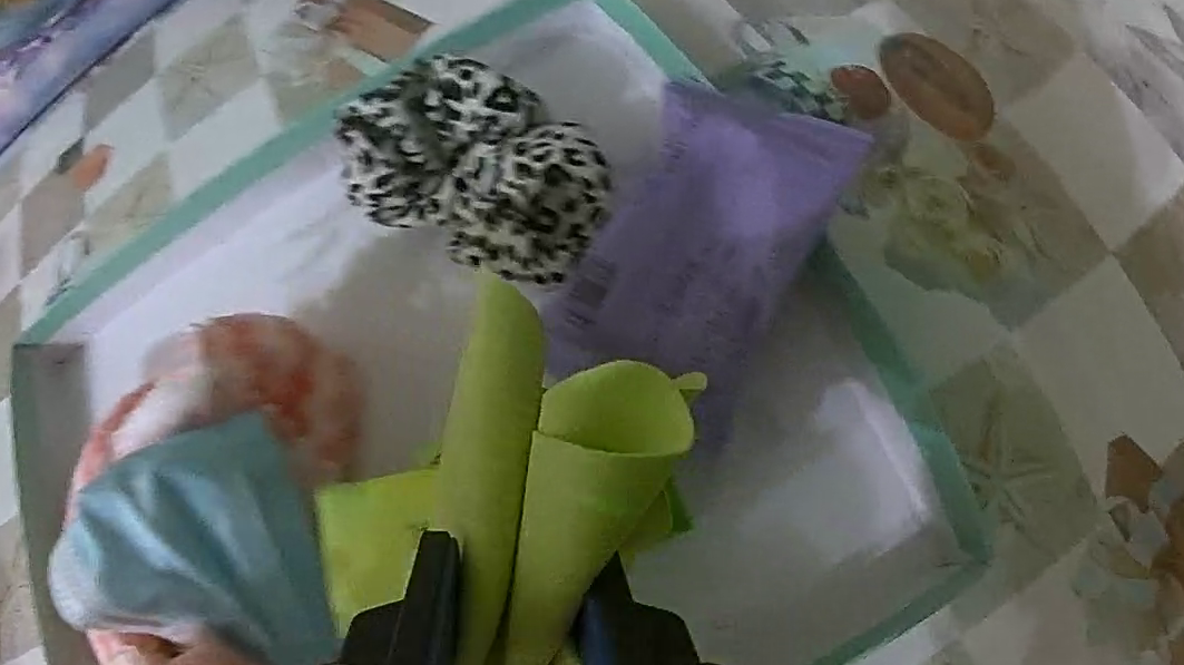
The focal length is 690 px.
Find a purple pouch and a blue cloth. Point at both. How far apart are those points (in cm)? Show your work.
Purple pouch: pixel (681, 283), depth ≈ 16.7 cm
Blue cloth: pixel (192, 534), depth ≈ 16.4 cm
Difference across the image ≈ 14.2 cm
Depth difference = 16.7 − 16.4 = 0.3 cm
Total distance = √(difference across the image² + depth difference²) = √(14.2² + 0.3²) = 14.2 cm
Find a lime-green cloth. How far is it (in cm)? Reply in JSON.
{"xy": [557, 479], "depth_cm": 10.4}
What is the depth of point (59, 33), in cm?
34.1
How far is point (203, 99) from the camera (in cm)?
30.5
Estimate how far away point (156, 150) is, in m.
0.305
